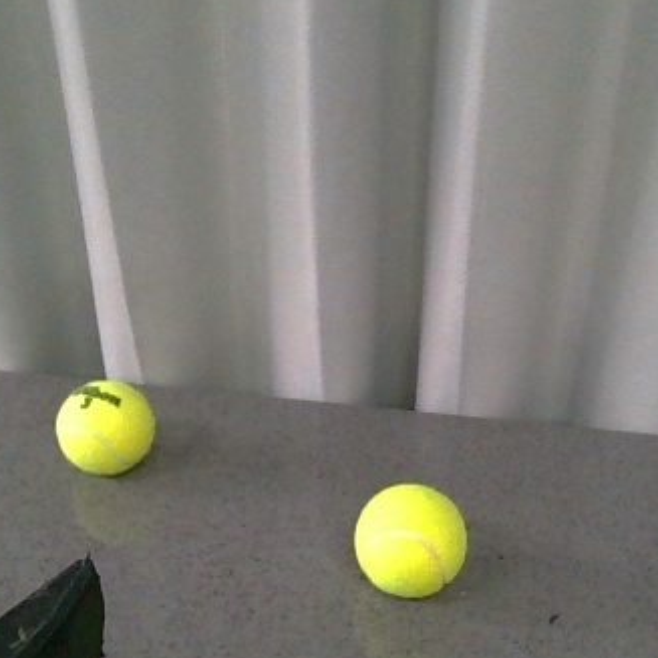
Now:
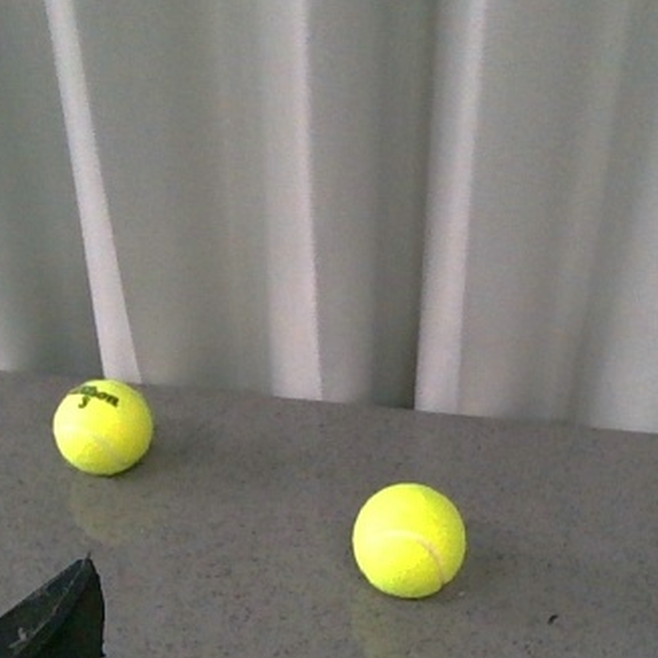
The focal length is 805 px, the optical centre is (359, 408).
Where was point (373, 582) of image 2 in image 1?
[374, 582]
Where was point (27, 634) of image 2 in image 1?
on the gripper
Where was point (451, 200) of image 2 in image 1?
[453, 201]
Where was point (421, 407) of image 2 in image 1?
[422, 408]
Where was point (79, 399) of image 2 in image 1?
[81, 400]
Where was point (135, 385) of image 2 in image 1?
[137, 386]
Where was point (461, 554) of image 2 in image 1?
[463, 554]
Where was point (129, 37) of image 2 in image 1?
[132, 39]
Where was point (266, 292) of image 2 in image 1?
[268, 293]
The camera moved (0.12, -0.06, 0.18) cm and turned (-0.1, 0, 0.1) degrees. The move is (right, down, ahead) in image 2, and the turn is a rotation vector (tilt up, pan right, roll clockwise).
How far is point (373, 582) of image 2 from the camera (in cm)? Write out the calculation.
Same point in image 1: (374, 582)
Lens distortion: small
With the camera's turn undone = (374, 582) rotated by (0.1, 0, -0.1) degrees = (374, 581)
Disparity in x = 374 - 373 = 1 px, too small to triangulate
Depth ≈ 47.3 cm
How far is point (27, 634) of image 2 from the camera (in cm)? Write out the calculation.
Same point in image 1: it moves with the camera, so can't triangulate
Depth ≈ 8.2 cm
